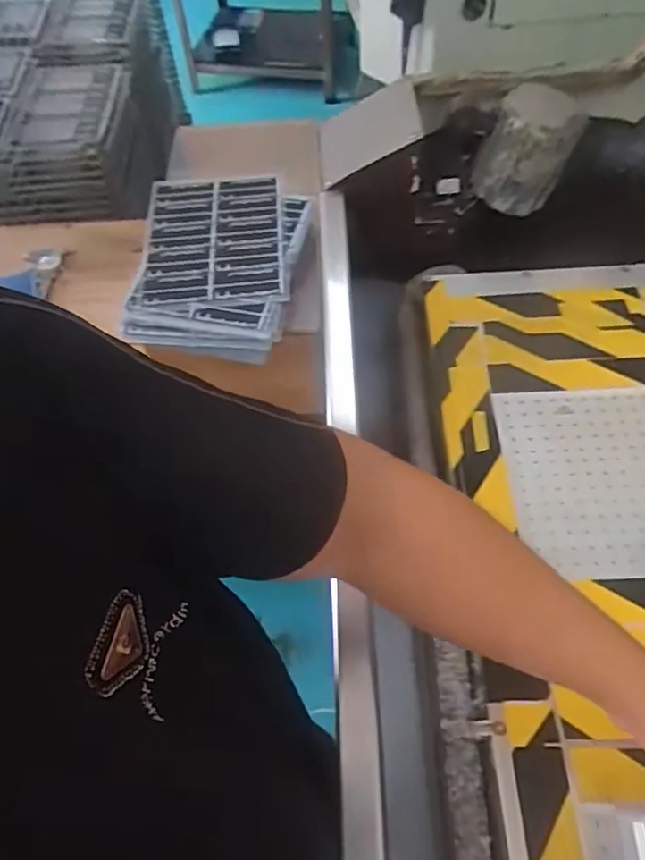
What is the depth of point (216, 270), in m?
0.84
